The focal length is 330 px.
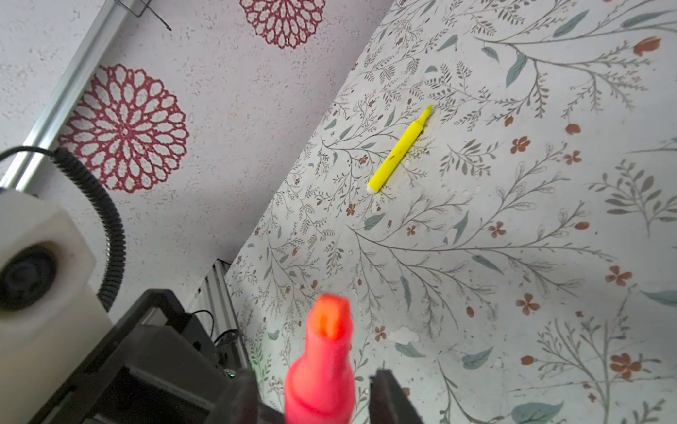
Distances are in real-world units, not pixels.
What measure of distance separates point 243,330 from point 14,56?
520 mm

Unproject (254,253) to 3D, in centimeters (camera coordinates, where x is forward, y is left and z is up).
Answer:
(58.8, 15.6, -7.0)

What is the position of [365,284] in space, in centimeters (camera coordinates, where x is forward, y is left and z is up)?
(36.8, -2.8, -7.5)

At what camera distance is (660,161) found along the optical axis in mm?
232

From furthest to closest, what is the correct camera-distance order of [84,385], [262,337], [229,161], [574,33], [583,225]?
1. [229,161]
2. [262,337]
3. [574,33]
4. [583,225]
5. [84,385]

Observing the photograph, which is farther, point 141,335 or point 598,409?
point 598,409

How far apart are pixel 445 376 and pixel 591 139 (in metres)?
0.207

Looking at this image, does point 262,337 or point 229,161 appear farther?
point 229,161

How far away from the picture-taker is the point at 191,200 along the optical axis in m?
0.636

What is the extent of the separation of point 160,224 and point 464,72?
0.581 m

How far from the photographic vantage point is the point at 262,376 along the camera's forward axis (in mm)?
426

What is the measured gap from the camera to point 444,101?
40.3 centimetres

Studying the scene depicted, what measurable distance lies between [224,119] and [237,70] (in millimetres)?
90

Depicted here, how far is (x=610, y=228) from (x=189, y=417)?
0.895ft

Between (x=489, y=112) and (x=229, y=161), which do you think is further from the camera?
(x=229, y=161)

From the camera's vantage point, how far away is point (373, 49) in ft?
1.968

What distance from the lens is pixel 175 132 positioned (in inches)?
22.96

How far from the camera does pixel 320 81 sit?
68.6 centimetres

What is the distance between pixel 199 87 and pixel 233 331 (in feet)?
1.339

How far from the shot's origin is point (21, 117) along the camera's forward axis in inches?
18.57

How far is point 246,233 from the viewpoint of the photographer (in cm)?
71.8

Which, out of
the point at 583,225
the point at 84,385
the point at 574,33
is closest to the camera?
the point at 84,385

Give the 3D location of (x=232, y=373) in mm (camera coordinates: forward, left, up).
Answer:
(452, 149, -211)
